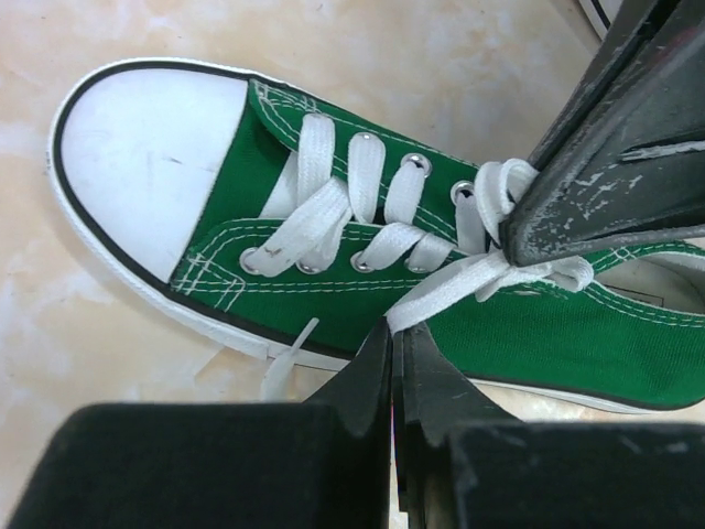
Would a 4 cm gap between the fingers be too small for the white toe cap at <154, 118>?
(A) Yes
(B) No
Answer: A
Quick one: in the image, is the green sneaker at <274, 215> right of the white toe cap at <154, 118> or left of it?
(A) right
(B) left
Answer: A
